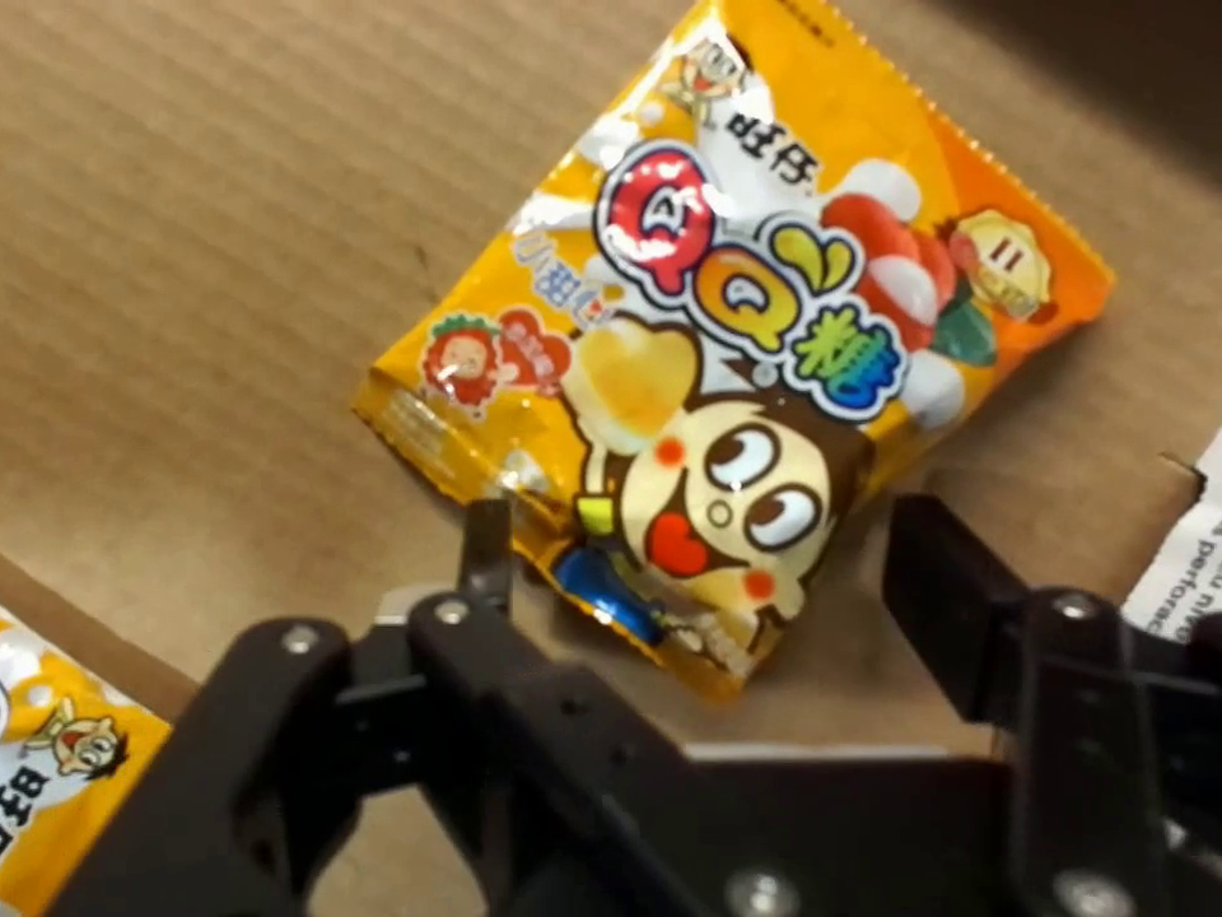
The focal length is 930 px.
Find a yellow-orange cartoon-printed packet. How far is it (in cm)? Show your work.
Pixel: (763, 291)
Opposite edges: (528, 557), (939, 114)
Size in pixels = √((939 - 528)² + (557 - 114)²) = 604 px
Actual size ≈ 10.9 cm
Depth = focal length · actual size / size in pixels = 930 · 10.9 / 604 = 16.8 cm
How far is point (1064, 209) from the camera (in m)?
0.178
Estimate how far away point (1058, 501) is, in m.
0.183
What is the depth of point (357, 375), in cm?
17.9
